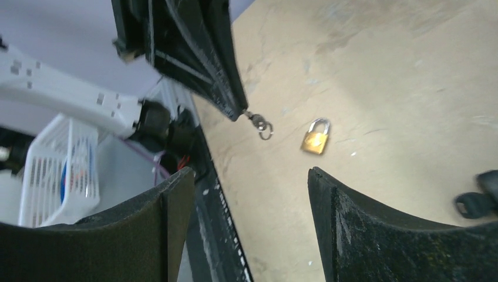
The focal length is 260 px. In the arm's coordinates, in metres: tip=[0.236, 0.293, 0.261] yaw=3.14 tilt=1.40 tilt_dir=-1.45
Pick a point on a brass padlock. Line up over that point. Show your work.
Brass padlock: at (315, 138)
Going straight down, the gripper lands at: (361, 225)
Offset right in the picture ≈ -0.041 m
Offset up in the picture ≈ 0.135 m
Picture right, in the arm's axes = (cos(yaw), sin(yaw)) = (cos(3.14), sin(3.14)) = (-1.000, 0.002)
Picture up, in the arm's axes = (-sin(yaw), cos(yaw)) = (-0.002, -1.000)
Move = offset right × picture right + offset up × picture up = -0.041 × (-1.000, 0.002) + 0.135 × (-0.002, -1.000) = (0.041, -0.135) m
Goal = tip + move = (0.236, 0.293) + (0.041, -0.135) = (0.277, 0.158) m
Distance to move = √(0.041² + (-0.135)²) = 0.141 m
Already lined up (within 0.02 m)? 0.141 ≥ 0.02, so no
